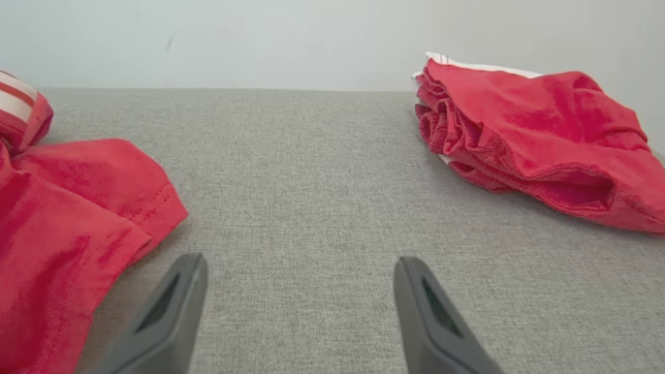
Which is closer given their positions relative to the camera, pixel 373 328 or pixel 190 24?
pixel 373 328

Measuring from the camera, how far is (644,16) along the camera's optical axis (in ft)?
2.08

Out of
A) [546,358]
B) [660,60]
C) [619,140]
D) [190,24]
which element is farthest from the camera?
[660,60]

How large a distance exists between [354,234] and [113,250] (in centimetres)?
12.2

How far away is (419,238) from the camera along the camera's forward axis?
0.25 metres

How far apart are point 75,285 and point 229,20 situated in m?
0.48

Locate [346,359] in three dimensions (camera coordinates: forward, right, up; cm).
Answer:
(19.0, 0.5, -6.9)

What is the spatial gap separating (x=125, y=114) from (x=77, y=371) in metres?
0.22

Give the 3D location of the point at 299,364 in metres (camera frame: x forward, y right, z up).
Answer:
(0.186, -0.013, -0.070)

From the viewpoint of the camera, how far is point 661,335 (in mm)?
219

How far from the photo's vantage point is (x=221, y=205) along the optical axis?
0.843 ft

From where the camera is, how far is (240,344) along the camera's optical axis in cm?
18.9

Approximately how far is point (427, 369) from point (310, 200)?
0.19 m

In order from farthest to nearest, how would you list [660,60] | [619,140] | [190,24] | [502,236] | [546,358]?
[660,60], [190,24], [619,140], [502,236], [546,358]

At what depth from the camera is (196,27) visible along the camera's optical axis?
57.8 centimetres

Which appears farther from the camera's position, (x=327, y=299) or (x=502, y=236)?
(x=502, y=236)

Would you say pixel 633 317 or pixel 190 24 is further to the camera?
pixel 190 24

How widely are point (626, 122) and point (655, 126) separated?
50.4 cm

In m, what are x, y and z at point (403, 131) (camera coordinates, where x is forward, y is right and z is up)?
(0.354, 0.052, 0.041)

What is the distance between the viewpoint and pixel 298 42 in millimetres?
602

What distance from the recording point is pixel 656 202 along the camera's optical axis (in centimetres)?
26.0

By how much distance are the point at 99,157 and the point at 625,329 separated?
0.838 feet

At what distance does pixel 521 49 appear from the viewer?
2.098 ft
